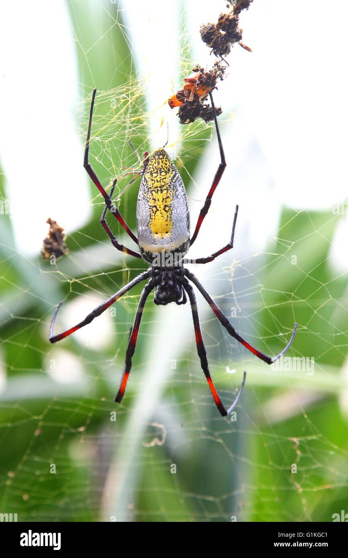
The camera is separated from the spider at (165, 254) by 8.9 cm.
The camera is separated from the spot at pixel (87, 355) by 11.8 cm.
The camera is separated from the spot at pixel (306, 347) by 11.3 cm.
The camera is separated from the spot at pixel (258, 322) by 11.6 cm.
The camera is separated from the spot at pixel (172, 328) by 11.2 cm.
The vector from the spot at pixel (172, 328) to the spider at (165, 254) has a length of 2.9 cm.
